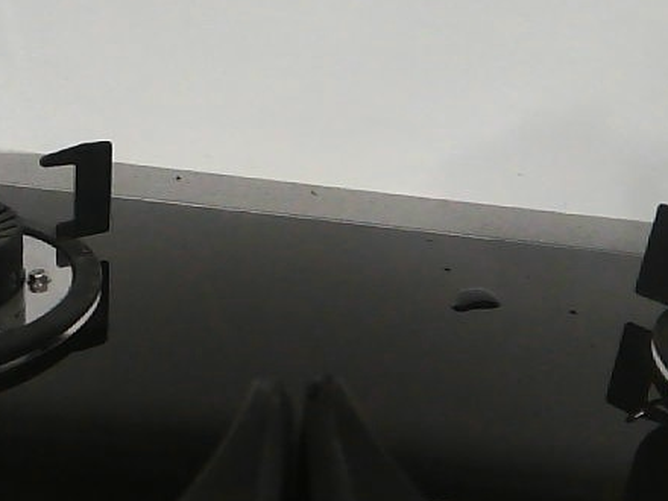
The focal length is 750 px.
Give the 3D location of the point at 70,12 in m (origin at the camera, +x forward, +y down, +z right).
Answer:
(0.523, -0.170, -0.188)

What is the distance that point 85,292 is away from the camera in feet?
1.12

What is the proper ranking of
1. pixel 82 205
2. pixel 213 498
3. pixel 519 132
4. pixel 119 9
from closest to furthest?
pixel 213 498 < pixel 82 205 < pixel 119 9 < pixel 519 132

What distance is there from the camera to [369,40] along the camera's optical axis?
0.53 metres

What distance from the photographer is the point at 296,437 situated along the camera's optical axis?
0.366 ft

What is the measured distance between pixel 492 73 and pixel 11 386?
0.40 metres

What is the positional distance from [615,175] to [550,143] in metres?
0.06

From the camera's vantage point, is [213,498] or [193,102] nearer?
[213,498]

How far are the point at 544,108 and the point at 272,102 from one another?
19.9 cm

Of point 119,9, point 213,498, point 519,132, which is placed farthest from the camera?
point 519,132

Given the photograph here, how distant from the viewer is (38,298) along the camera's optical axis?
0.33 m

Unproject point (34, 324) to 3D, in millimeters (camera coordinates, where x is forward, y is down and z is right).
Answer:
(306, 30, -124)

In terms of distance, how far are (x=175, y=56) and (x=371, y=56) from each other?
5.60 inches

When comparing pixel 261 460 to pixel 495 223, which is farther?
pixel 495 223

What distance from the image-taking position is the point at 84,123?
0.56 metres

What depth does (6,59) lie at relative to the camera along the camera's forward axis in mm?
536

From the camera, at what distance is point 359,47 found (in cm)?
53.5

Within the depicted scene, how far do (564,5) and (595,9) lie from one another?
2.2 cm

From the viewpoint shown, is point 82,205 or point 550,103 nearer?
point 82,205

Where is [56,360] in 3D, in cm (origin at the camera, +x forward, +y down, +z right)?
(30.1, 4.4, -11.2)

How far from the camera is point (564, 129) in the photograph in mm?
559

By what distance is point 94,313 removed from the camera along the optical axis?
1.119ft

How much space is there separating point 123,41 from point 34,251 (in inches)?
8.69
